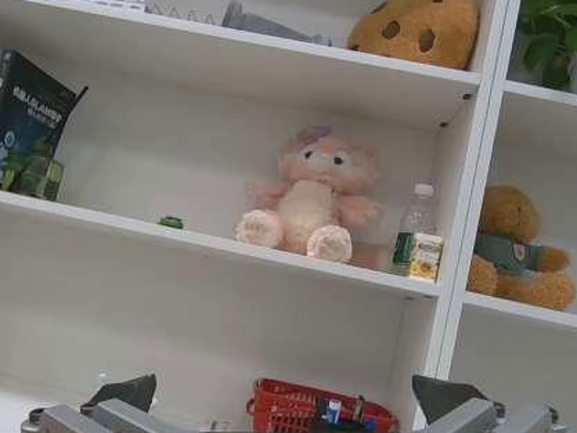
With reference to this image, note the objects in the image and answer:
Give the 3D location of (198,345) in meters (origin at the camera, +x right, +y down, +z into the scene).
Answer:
(-0.180, 0.258, 1.060)

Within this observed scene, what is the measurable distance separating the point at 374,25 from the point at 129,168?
55.9 centimetres

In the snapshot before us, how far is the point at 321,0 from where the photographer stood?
116.7 centimetres

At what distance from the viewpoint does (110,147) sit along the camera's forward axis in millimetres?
1127

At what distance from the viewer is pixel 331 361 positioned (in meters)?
1.057

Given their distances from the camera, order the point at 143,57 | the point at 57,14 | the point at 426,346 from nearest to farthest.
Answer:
the point at 426,346 → the point at 57,14 → the point at 143,57

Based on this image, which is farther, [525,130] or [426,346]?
[525,130]

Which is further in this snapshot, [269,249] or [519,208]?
[519,208]

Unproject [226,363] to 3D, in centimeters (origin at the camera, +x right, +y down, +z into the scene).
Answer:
(-12.4, 29.3, 105.5)

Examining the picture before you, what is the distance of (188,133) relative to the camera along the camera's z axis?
1131 mm

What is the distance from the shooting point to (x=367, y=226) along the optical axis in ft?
3.200

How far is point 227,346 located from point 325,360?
0.646 ft

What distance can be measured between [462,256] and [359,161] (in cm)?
28.1

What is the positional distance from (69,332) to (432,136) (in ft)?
2.749

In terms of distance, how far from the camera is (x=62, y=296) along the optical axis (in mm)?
1074

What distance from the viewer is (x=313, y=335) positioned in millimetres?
1065

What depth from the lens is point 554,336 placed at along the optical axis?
42.05 inches

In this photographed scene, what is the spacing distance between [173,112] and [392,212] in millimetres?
494

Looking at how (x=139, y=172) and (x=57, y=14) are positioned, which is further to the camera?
(x=139, y=172)

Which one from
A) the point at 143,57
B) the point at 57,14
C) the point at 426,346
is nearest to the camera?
the point at 426,346

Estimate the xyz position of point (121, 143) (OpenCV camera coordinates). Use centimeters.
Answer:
(-35.0, -15.2, 112.8)

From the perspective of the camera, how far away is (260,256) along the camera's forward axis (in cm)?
85.1

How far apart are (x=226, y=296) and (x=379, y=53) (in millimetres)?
547
